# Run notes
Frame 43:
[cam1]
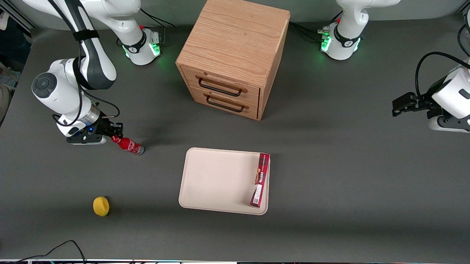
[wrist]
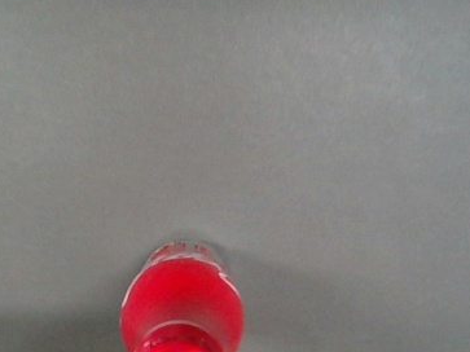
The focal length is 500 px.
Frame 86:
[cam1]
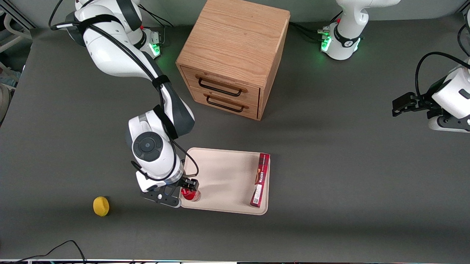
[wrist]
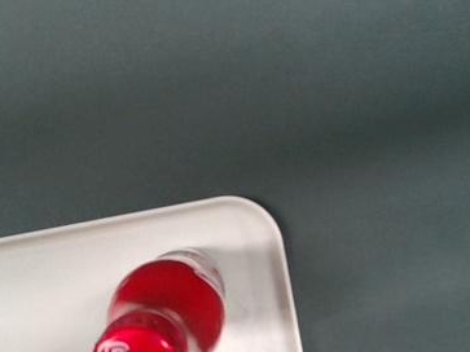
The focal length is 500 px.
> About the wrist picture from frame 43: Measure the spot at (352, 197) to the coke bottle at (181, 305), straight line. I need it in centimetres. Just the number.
19.6
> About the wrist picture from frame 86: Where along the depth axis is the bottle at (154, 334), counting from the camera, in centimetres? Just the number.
15.2
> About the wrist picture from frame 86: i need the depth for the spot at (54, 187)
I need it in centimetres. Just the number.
32.6
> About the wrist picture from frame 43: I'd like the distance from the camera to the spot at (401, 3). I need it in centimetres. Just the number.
33.0
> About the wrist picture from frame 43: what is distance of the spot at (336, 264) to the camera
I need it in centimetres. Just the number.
32.1
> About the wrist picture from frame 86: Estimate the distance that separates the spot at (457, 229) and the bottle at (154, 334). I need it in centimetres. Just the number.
25.3
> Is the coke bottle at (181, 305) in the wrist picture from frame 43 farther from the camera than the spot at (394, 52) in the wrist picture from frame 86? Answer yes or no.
no
